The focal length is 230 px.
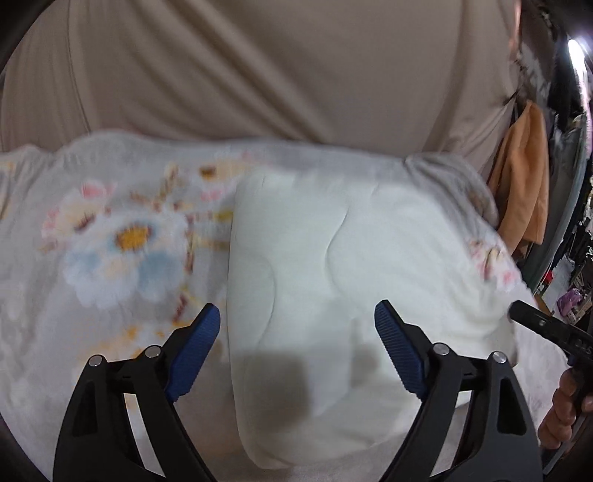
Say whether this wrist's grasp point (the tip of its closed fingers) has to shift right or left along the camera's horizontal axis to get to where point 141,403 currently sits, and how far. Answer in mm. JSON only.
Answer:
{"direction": "left", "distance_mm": 44}

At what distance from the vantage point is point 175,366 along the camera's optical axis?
6.2 centimetres

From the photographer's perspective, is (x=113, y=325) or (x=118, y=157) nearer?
(x=113, y=325)

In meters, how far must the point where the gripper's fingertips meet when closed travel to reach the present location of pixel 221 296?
0.141

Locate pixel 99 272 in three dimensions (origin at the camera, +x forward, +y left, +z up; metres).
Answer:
(0.216, 0.257, -0.040)

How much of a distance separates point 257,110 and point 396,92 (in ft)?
1.108

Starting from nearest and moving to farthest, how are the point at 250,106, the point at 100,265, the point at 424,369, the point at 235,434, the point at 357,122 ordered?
the point at 424,369, the point at 235,434, the point at 100,265, the point at 250,106, the point at 357,122

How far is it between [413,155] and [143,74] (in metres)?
0.731

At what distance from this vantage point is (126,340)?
16.9 cm

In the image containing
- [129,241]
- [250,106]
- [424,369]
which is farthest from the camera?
[250,106]

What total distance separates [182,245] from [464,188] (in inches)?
26.59

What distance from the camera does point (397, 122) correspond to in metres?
0.504

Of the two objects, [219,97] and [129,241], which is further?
[219,97]

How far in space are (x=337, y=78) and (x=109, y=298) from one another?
55.7 centimetres

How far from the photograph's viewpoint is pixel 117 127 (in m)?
0.374

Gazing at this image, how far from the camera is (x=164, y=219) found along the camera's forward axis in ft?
1.022

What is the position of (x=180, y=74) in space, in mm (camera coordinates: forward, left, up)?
(323, 231, 339)

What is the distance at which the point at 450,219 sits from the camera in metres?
0.457

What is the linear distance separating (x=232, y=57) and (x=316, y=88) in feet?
0.625

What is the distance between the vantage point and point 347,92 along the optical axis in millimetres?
424

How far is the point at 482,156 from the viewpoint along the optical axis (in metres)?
0.488

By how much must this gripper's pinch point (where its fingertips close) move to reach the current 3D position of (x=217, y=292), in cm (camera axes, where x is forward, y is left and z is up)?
(11.4, 8.8, -2.2)

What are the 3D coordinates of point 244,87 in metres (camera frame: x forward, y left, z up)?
(0.385, 0.105, 0.319)

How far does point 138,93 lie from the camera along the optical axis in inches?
12.88

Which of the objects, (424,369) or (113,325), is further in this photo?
(113,325)

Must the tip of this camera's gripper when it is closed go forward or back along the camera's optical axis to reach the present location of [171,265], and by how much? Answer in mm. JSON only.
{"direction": "forward", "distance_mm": 127}

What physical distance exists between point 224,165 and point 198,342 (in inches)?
15.14
